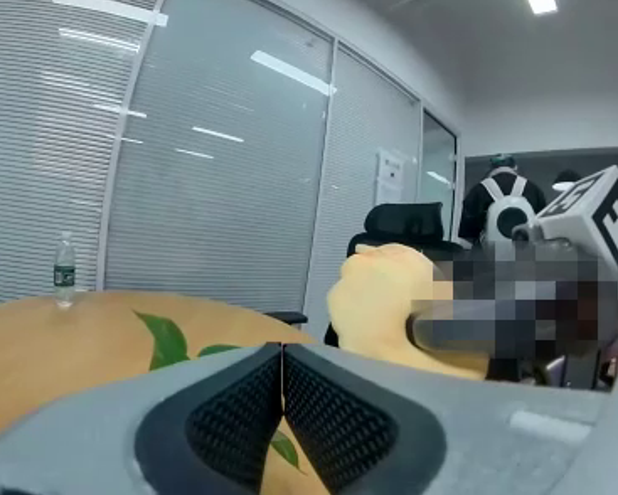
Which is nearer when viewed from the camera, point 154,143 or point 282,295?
point 154,143

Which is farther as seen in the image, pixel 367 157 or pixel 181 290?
pixel 367 157

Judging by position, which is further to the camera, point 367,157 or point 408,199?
point 408,199

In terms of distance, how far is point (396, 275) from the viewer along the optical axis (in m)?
0.181

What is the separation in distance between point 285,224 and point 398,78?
65.36 inches

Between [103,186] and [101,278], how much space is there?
0.387 m

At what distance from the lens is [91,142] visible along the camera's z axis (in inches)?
29.98

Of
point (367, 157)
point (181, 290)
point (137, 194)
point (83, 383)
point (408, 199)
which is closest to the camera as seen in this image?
point (83, 383)

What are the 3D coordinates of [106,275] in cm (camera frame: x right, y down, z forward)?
(-84.1, 13.6, 88.4)

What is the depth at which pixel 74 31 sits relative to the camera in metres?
0.589

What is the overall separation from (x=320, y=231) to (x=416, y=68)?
2.015 metres

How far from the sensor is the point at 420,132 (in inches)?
84.79

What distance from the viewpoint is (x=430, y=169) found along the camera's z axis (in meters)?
2.375

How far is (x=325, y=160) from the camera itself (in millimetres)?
1520

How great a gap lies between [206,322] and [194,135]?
0.833 meters

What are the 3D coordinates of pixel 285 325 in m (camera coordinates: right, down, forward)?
(-0.076, 0.264, 0.840)

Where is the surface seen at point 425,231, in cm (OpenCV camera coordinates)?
(43.8, -5.5, 92.6)

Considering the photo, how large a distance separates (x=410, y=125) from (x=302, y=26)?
125.9 centimetres

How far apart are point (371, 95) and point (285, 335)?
70.97 inches

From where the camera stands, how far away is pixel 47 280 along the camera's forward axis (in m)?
0.726

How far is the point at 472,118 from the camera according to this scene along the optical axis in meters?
2.716

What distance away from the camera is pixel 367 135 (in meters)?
1.730

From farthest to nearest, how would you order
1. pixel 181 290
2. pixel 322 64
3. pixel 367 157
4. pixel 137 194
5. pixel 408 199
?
pixel 408 199 > pixel 367 157 > pixel 322 64 > pixel 181 290 > pixel 137 194
